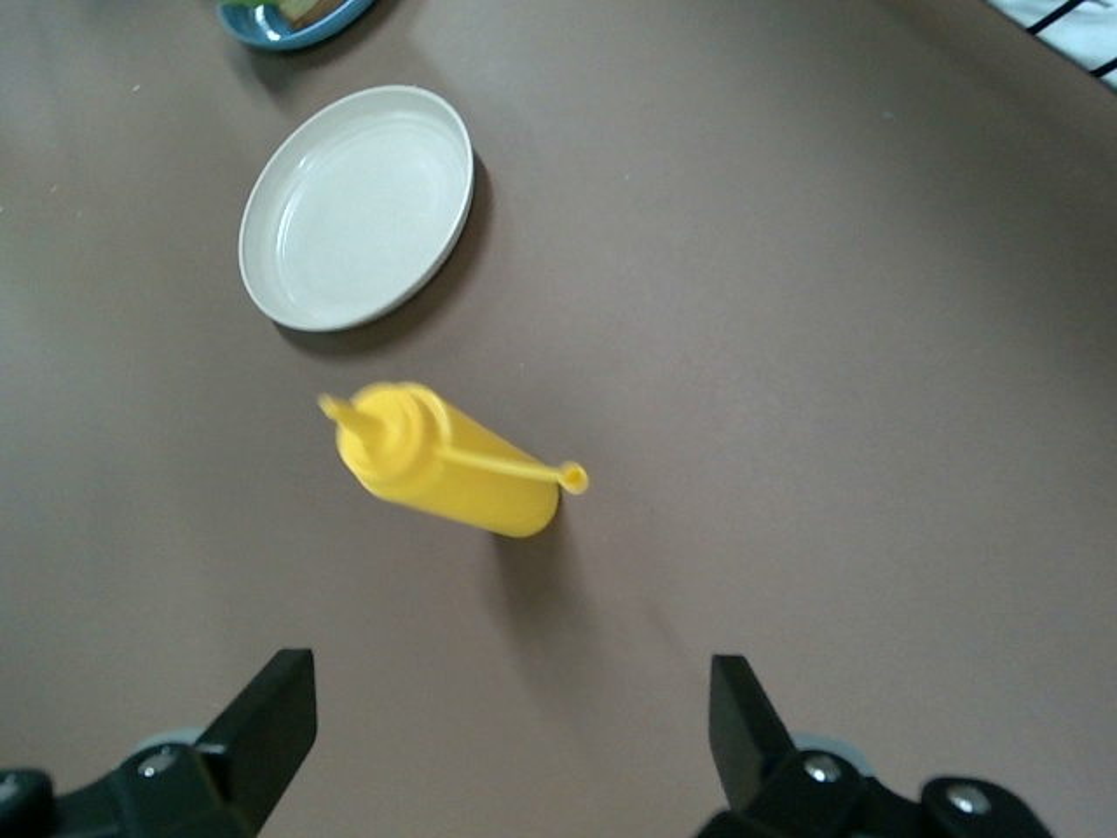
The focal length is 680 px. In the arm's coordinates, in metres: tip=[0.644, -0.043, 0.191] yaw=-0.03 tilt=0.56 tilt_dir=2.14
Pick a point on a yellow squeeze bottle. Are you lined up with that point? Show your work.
Yellow squeeze bottle: at (412, 449)
Spot straight below the gripper: (672, 662)
Gap right in the image ≈ -0.070 m
Gap up in the image ≈ 0.081 m
Image right, in the arm's axes = (cos(yaw), sin(yaw)) = (cos(-0.03), sin(-0.03)) = (1.000, -0.030)
Image up, in the arm's axes = (-sin(yaw), cos(yaw)) = (0.030, 1.000)
Move = gap right × image right + gap up × image up = -0.070 × (1.000, -0.030) + 0.081 × (0.030, 1.000) = (-0.068, 0.083) m
Target = tip + move = (0.644, -0.043) + (-0.068, 0.083) = (0.576, 0.040) m
Distance to move = √((-0.068)² + 0.083²) = 0.107 m
Lined up (within 0.02 m)? 0.107 ≥ 0.02, so no
